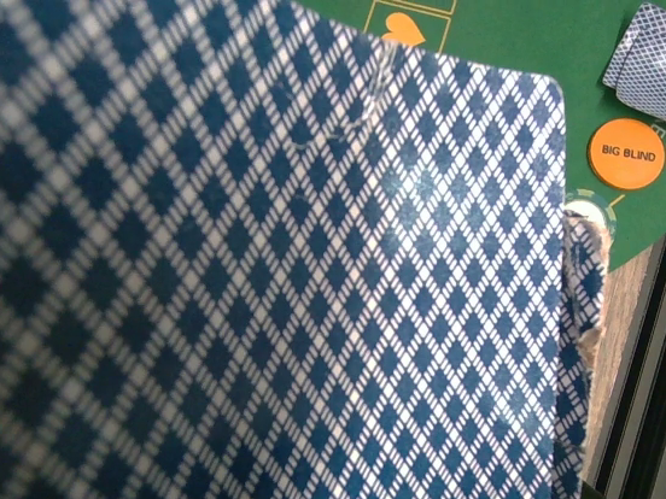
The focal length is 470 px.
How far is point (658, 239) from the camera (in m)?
0.30
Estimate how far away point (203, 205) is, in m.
0.04
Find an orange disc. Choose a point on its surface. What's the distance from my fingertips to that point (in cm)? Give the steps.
Where the fingertips would meet: pixel (386, 465), depth ≈ 9.5 cm
Orange disc: pixel (626, 153), depth ≈ 30.6 cm
Ahead = object depth − fingertip depth = 30.6 − 9.5 = 21.1 cm
Right of the fingertips ≈ 15.8 cm
Down from the fingertips ≈ -12.6 cm
Distance = √(ahead² + right² + down²) = √(21.1² + 15.8² + (-12.6)²) = 29.2 cm
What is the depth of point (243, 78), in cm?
4.3
